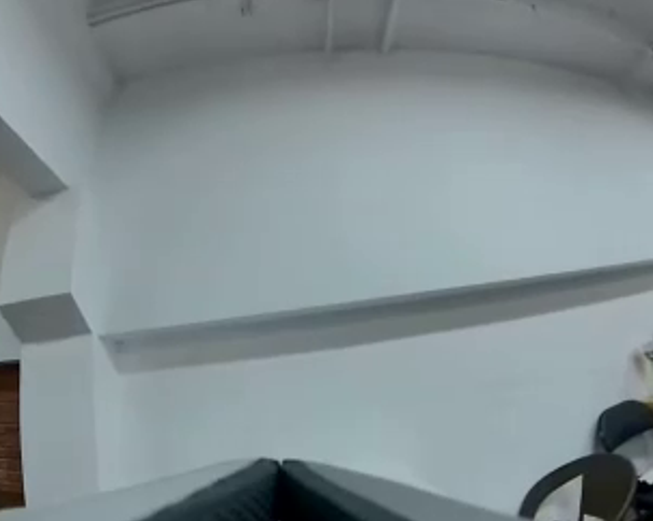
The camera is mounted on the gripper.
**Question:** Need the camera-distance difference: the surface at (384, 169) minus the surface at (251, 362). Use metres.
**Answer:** Approx. 0.26 meters.

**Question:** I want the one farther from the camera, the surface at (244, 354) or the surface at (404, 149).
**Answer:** The surface at (404, 149).

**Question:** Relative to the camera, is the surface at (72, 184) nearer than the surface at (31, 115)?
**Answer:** No.

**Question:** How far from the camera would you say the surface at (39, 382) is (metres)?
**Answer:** Approx. 1.01 meters.

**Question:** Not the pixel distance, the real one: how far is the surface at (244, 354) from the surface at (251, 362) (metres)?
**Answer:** Approx. 0.05 meters.

